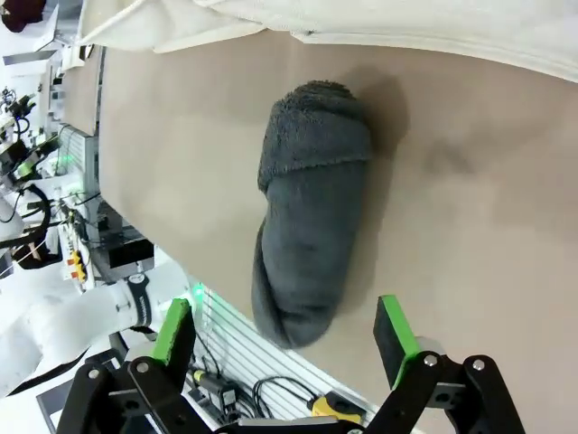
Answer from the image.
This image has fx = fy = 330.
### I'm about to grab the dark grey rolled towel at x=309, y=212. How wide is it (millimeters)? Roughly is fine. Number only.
67

